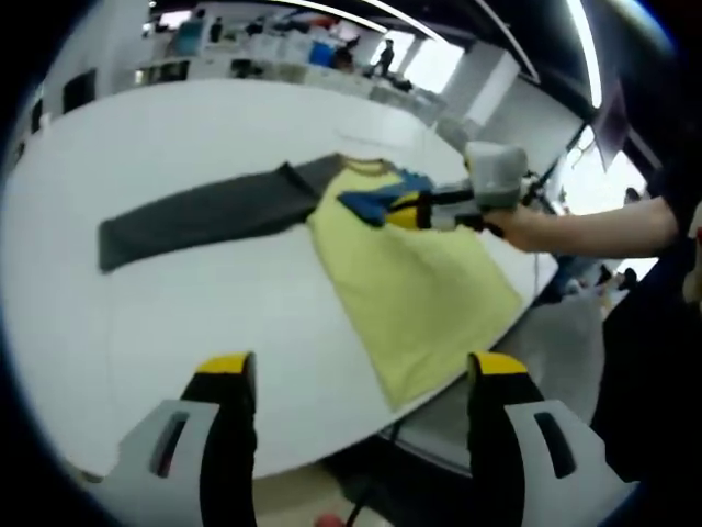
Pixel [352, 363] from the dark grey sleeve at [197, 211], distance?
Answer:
It comes to 260 millimetres.
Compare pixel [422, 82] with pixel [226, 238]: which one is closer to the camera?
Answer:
Going with pixel [226, 238].
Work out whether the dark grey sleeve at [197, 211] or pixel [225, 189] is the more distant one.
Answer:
I'd go with pixel [225, 189].
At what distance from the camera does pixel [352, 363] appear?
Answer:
Close to 212 millimetres.
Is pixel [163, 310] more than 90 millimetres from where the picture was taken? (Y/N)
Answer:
Y.
